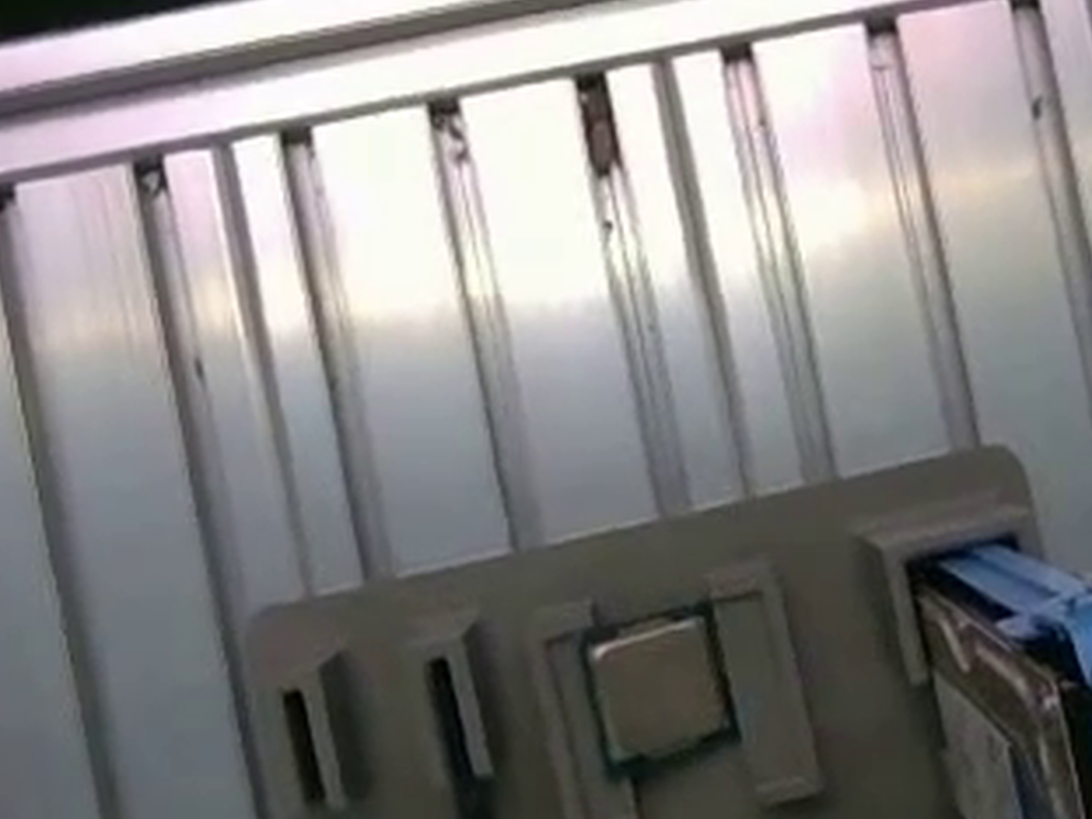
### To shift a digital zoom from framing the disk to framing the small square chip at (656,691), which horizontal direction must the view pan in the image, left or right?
left

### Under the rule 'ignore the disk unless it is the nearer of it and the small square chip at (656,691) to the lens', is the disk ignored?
no

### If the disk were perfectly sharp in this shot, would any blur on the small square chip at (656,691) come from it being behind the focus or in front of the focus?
behind the focus

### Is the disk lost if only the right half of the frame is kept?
no

